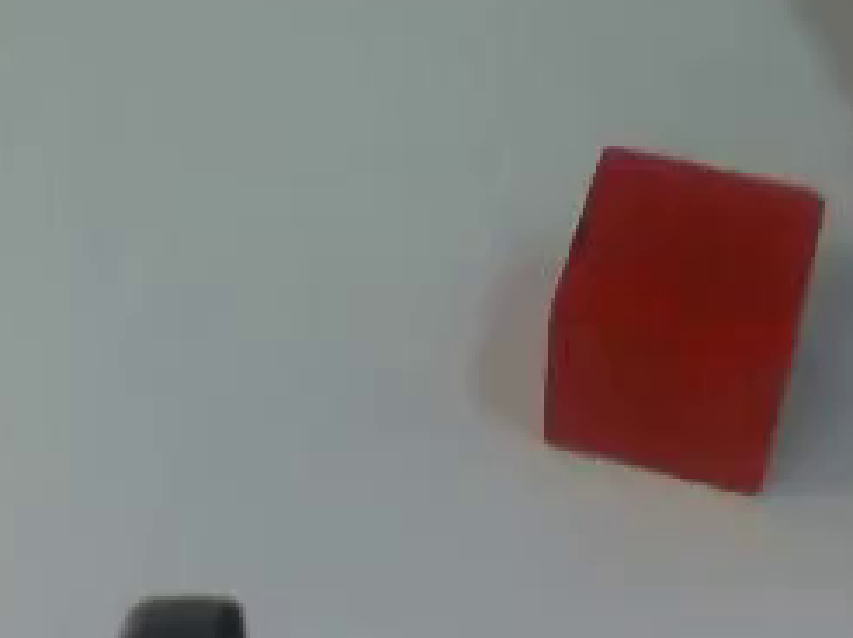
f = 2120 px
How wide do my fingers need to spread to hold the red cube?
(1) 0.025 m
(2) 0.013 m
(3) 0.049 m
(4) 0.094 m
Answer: (3)
